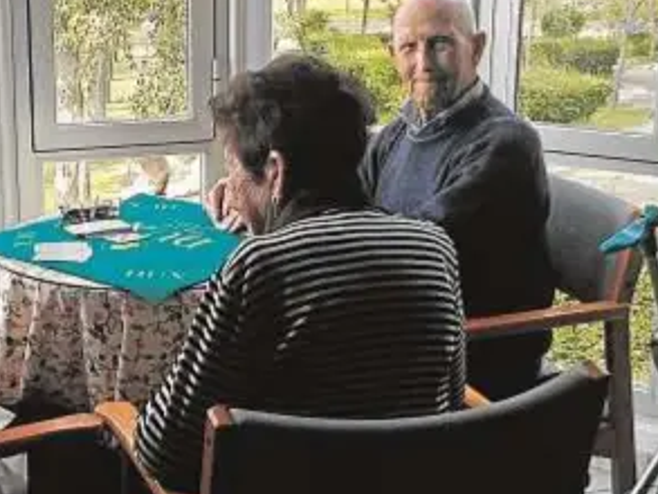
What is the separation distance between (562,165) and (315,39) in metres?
0.74

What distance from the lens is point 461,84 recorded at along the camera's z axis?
8.51 ft

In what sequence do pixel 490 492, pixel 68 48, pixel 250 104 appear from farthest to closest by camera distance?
pixel 68 48, pixel 250 104, pixel 490 492

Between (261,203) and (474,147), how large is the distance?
80 cm

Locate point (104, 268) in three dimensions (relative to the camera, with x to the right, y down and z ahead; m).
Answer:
(-0.42, 0.04, 2.23)

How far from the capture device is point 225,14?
3.17 m

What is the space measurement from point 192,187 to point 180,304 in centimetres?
120

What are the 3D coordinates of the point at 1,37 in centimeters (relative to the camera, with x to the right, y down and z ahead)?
(-82, -52, 294)

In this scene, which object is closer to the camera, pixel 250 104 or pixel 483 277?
pixel 250 104

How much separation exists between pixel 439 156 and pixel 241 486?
1380 millimetres

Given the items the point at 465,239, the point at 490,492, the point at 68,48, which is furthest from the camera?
the point at 68,48

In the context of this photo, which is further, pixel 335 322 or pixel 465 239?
pixel 465 239

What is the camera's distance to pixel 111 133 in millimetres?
3117

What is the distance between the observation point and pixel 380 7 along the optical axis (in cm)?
327

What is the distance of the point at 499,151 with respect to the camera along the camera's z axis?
239 centimetres

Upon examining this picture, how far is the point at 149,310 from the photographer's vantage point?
2121 millimetres

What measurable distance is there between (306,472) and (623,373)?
1.19 meters

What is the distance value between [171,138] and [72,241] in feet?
2.71

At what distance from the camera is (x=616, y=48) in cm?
307

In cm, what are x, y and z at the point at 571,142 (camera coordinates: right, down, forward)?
(62, -27, 313)

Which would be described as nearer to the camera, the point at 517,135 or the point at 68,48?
the point at 517,135

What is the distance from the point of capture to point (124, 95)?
3142 millimetres

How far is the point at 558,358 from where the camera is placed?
3339mm
